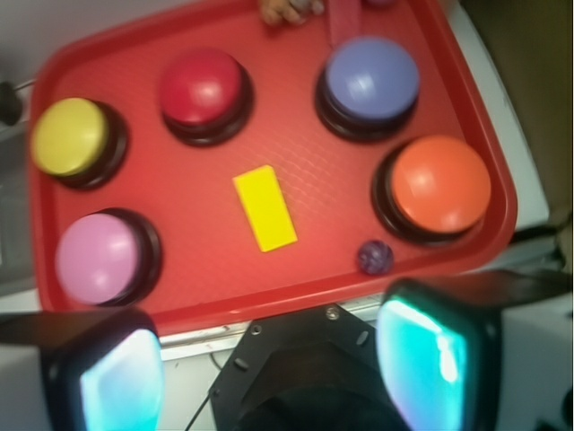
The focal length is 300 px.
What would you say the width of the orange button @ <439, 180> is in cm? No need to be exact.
7cm
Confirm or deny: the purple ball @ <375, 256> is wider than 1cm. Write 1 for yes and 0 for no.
1
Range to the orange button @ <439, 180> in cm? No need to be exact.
20cm
